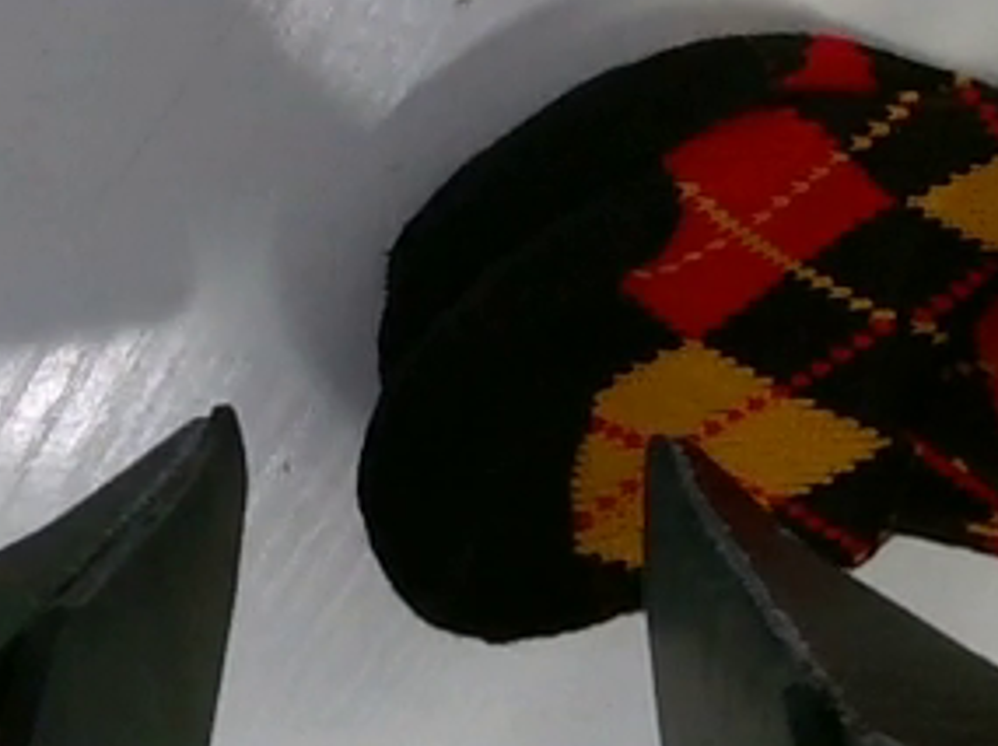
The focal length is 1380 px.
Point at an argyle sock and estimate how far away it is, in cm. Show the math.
Position in the image: (943, 306)
Edges: (887, 53), (930, 534)
Size in the image = √((930 − 887)² + (534 − 53)²) = 483 px
Physical size ≈ 7.4 cm
Distance = focal length × physical size ÷ size in the image = 1380 × 7.4 ÷ 483 = 21.1 cm
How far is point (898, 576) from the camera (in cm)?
24.0
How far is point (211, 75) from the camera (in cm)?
15.8
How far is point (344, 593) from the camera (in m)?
0.195
